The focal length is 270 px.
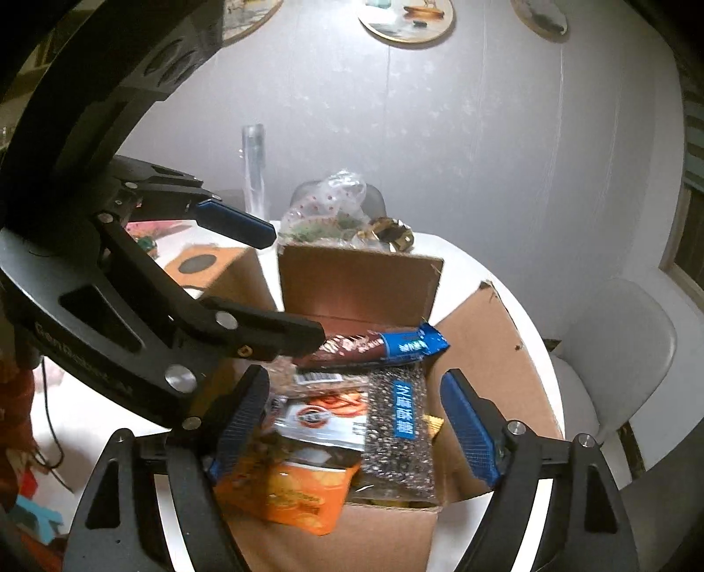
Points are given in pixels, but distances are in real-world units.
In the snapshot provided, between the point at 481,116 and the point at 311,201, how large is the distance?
2.957 feet

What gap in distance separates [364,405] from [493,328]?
0.100 m

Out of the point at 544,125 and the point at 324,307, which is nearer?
the point at 324,307

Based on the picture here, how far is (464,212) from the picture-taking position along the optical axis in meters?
1.100

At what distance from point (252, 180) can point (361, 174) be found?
0.678 meters

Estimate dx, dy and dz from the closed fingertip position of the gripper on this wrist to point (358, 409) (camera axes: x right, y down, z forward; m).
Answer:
(0.004, 0.033, 0.032)

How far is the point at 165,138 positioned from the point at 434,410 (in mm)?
1644

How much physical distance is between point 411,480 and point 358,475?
3.0 centimetres

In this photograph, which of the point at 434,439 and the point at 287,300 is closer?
the point at 434,439

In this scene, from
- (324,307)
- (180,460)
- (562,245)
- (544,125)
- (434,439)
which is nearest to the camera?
(180,460)

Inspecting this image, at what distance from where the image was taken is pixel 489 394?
0.138 metres

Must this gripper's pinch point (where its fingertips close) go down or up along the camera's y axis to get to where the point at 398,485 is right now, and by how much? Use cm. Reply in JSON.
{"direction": "down", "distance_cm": 6.6}

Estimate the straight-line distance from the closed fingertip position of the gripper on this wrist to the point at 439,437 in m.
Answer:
0.086

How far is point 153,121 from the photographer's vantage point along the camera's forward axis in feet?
3.082

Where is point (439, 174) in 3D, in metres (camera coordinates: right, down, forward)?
(0.378, -0.534, 1.027)

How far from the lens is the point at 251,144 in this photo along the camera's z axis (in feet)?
1.546

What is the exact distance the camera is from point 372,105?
2.957 ft

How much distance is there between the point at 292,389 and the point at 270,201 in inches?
47.01

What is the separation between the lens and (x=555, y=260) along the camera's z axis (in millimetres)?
1129

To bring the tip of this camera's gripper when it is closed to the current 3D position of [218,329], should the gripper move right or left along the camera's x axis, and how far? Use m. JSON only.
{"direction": "left", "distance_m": 0.043}

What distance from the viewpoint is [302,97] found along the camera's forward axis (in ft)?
2.963

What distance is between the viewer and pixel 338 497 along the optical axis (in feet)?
0.370

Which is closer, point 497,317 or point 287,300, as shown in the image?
point 497,317

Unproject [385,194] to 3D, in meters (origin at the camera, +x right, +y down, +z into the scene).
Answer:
(0.152, -0.456, 1.114)

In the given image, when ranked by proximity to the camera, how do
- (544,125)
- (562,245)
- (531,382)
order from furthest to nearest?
1. (562,245)
2. (544,125)
3. (531,382)

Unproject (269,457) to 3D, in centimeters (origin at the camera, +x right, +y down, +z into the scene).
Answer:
(-4.6, 9.0, 13.1)

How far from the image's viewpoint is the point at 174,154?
1058 millimetres
